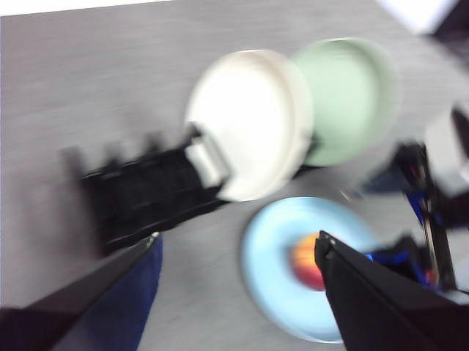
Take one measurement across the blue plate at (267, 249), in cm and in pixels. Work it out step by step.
True span ≈ 19.9 cm
Edges: (277, 325), (328, 200)
Span in pixels = √((328 − 277)² + (325 − 200)²) = 135 px
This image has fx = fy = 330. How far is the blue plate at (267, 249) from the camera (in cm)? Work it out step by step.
Depth = focal length × true span ÷ span in pixels = 330 × 19.9 ÷ 135 = 48.6 cm
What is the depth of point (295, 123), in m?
0.396
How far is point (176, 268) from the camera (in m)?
0.428
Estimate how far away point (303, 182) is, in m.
0.553
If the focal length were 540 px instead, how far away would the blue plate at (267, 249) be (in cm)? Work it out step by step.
Depth = focal length × true span ÷ span in pixels = 540 × 19.9 ÷ 135 = 79.6 cm
